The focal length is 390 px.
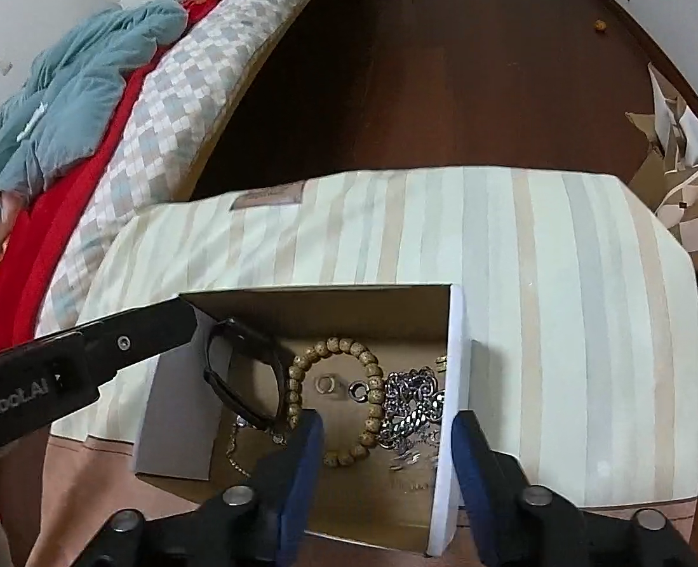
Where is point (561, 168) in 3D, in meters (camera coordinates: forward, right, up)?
(0.779, 0.480, 0.277)

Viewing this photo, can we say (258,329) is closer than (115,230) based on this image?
Yes

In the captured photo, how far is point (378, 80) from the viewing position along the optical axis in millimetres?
1168

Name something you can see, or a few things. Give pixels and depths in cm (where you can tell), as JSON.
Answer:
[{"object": "striped cloth", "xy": [548, 284], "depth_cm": 22.2}, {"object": "wooden bead bracelet", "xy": [375, 393]}, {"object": "black band", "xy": [243, 392]}, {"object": "open cardboard box", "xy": [456, 398], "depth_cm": 14.9}, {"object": "thin gold chain", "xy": [232, 451]}]

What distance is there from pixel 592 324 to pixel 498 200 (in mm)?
111

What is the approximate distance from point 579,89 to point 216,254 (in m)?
1.082

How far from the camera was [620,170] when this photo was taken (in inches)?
28.46

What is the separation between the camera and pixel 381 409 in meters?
0.222

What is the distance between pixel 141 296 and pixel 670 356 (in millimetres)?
438

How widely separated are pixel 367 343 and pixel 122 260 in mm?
319

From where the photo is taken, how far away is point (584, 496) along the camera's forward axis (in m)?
0.159

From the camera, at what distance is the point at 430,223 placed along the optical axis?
0.275m

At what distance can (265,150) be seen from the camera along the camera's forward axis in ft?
3.821

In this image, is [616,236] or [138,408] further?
[138,408]

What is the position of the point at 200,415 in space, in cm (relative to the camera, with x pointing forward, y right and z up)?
(24.3, -10.3, -8.7)

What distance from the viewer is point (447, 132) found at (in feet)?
3.098

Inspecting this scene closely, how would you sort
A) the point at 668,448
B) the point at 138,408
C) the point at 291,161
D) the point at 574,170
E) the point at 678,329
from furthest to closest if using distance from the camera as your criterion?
the point at 291,161 > the point at 574,170 > the point at 138,408 > the point at 678,329 > the point at 668,448

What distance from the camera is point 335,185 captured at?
0.325 m
